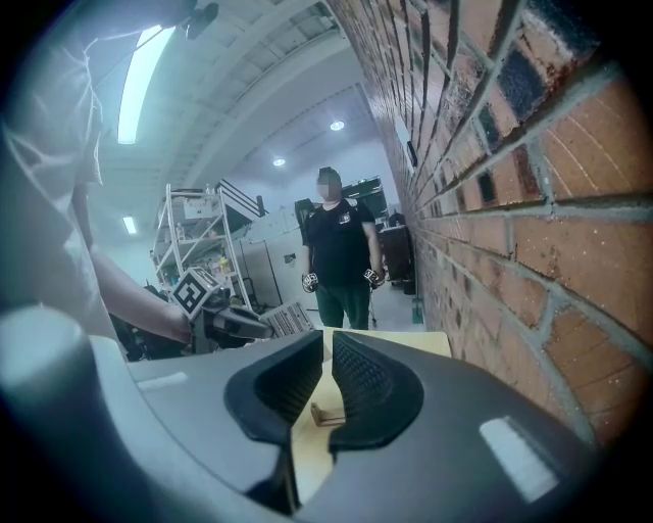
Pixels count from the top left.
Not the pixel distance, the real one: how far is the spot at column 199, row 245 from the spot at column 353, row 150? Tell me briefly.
Just about 188.7 in.
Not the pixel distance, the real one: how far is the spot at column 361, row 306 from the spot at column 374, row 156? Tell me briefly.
Just about 180.7 in.
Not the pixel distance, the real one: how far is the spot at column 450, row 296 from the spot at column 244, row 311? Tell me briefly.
Just about 22.6 in.
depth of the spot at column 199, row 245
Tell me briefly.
Looks like 55.1 in.
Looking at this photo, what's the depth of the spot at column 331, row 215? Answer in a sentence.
It's about 43.6 in away.
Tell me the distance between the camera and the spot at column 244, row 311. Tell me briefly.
11.3 in, roughly.
